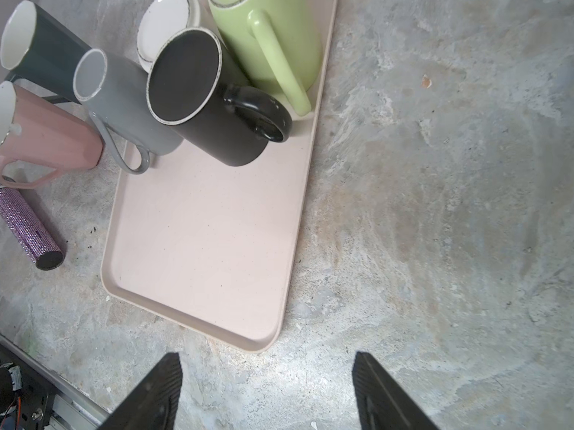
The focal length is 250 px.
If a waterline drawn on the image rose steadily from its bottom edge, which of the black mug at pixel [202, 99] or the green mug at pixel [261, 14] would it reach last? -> the green mug
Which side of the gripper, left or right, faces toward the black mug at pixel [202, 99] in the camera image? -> left
